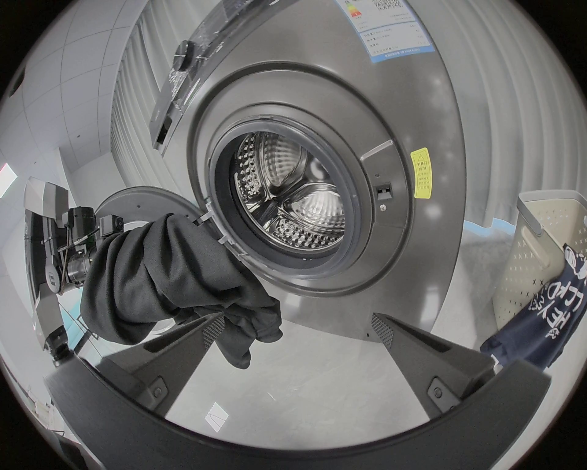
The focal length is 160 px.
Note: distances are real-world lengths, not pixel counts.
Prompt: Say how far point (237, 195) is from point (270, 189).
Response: 24.3 cm.

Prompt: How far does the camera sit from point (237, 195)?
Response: 40.1 cm.

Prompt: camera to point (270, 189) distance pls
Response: 62.5 cm.

